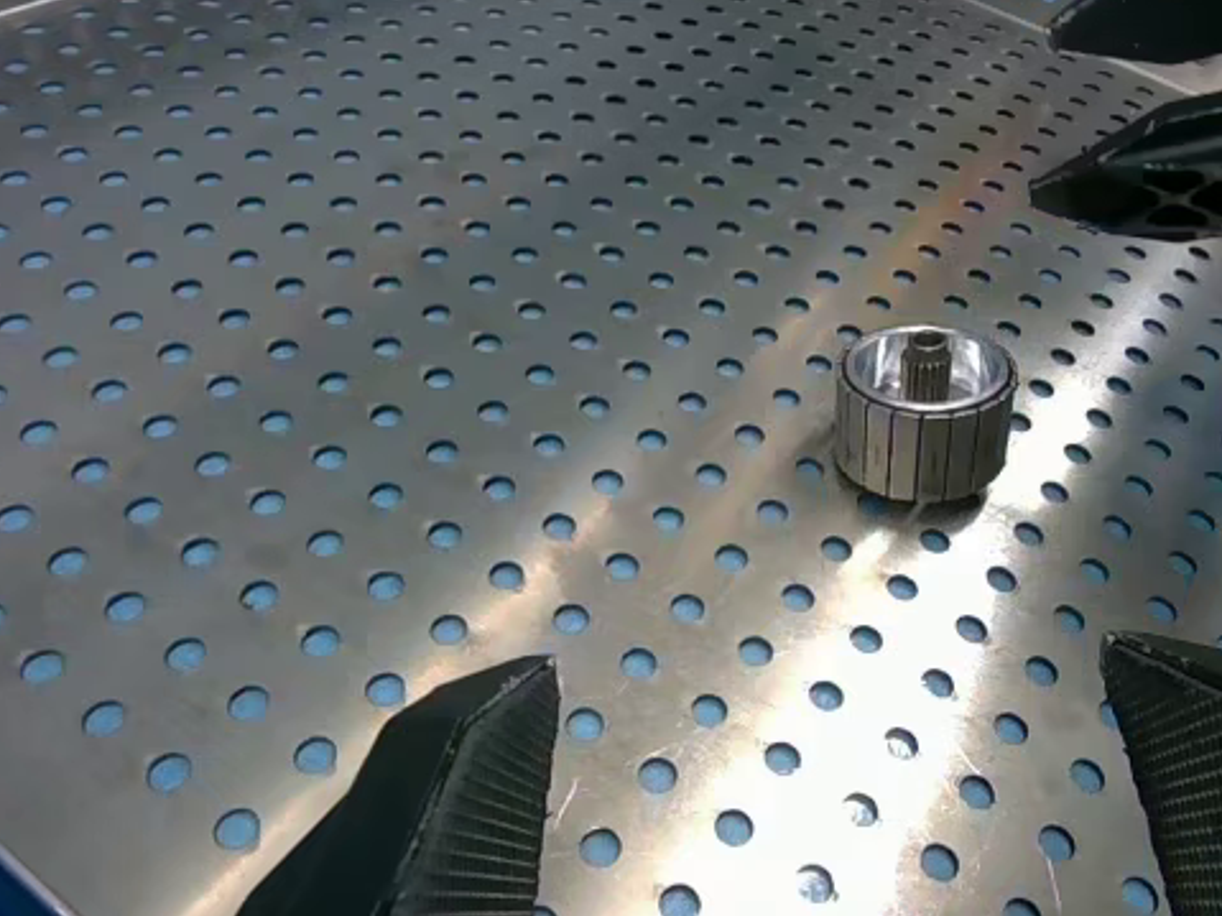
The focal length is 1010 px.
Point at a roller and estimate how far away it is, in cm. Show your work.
Position in the image: (924, 409)
Edges: (835, 415), (1011, 415)
Span in pixels = 1011 − 835 = 176 px
Actual span ≈ 4.3 cm
Distance from the camera = focal length × actual span / span in pixels = 1010 × 4.3 / 176 = 24.7 cm
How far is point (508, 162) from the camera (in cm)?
32.5
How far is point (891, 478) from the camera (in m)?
0.249
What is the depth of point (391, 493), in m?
0.237
